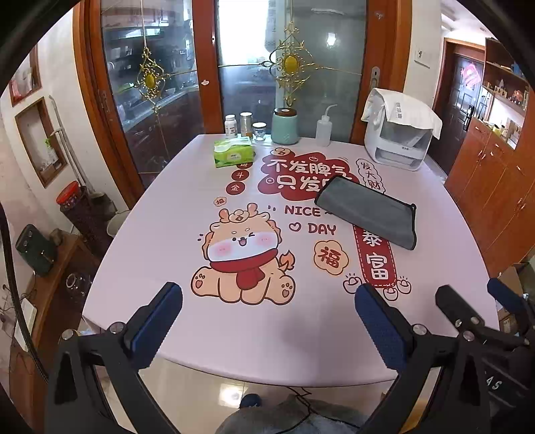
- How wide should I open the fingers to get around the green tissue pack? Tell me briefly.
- About 13.2 centimeters across.
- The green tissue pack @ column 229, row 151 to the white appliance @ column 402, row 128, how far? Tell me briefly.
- Around 64.8 centimeters, point to point.
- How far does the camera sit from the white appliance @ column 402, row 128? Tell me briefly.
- It's 58.7 centimeters away.
